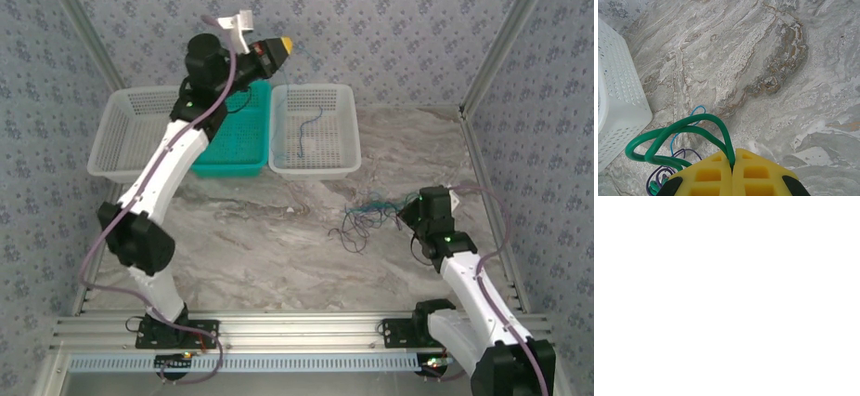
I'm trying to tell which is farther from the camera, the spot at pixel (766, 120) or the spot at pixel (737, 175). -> Given the spot at pixel (766, 120) and the spot at pixel (737, 175), the farther one from the lens is the spot at pixel (766, 120).
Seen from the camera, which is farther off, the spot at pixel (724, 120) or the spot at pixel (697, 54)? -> For the spot at pixel (724, 120) versus the spot at pixel (697, 54), the deeper object is the spot at pixel (697, 54).
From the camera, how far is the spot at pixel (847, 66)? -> In this image, the depth of the spot at pixel (847, 66) is roughly 17.5 centimetres.
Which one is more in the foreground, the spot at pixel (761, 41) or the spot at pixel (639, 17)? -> Checking the spot at pixel (761, 41) against the spot at pixel (639, 17), the one with less depth is the spot at pixel (761, 41).
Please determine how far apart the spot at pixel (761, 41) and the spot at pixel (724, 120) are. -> distance from the spot at pixel (761, 41) to the spot at pixel (724, 120) is roughly 12.7 centimetres
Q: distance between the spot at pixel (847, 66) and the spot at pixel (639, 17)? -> In the real scene, the spot at pixel (847, 66) and the spot at pixel (639, 17) are separated by 48.2 centimetres, point to point.
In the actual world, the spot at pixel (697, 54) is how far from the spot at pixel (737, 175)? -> The vector from the spot at pixel (697, 54) to the spot at pixel (737, 175) has a length of 25.8 centimetres.
